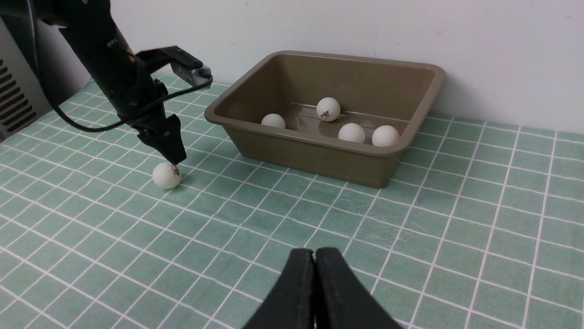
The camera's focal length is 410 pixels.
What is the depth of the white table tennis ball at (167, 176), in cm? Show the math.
Physical span ~ 4.1 cm
Edges: (154, 169), (179, 183)
Span in pixels = sqrt((179 - 154)**2 + (183 - 169)**2) = 29 px
Distance from the camera = focal length * physical span / span in pixels = 410 * 4.1 / 29 = 58.0 cm
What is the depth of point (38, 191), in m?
0.677
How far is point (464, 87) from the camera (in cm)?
64.9
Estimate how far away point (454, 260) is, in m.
0.469
